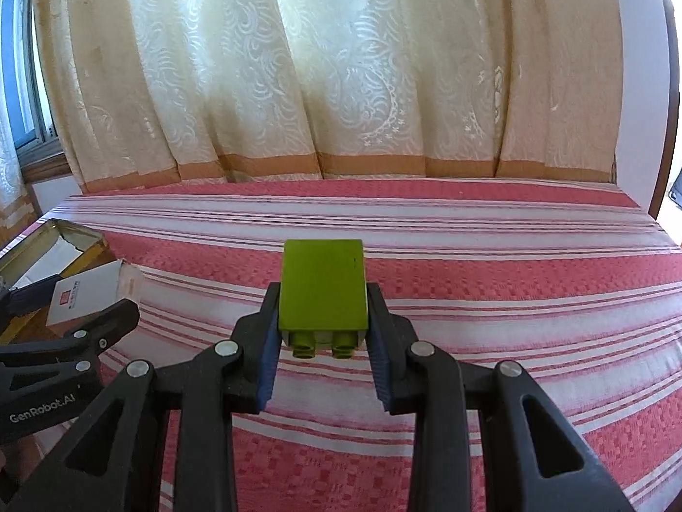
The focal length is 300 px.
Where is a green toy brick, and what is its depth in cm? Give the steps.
Position in the image: (323, 286)
Edges: (322, 239), (322, 349)
Size in the image = 349 - 239 = 110 px
True size ≈ 4.2 cm
Depth = focal length · true size / size in the image = 300 · 4.2 / 110 = 11.5 cm
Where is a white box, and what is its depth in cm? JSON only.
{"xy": [84, 298], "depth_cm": 13.9}
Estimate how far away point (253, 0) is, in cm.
29.6
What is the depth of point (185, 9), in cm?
35.6
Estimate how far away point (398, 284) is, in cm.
23.0
